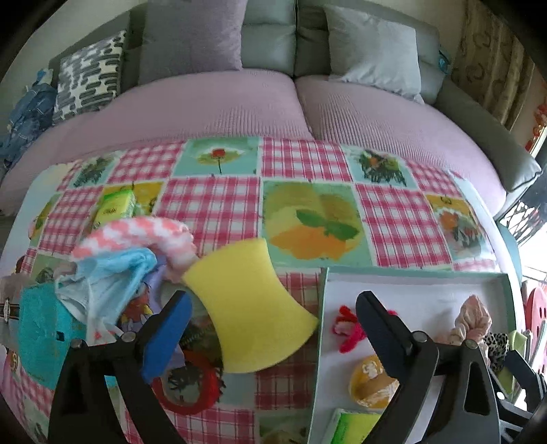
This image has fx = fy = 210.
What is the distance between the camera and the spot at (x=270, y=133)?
Maybe 34.5 centimeters.
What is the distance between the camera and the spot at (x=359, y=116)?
Maybe 39.5 centimeters.
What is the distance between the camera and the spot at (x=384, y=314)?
Maybe 8.3 centimeters.
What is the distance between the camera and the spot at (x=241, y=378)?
Maybe 13.9 centimeters.
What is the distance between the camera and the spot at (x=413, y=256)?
Maybe 20.4 centimeters.
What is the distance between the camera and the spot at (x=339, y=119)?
Maybe 38.9 centimeters.
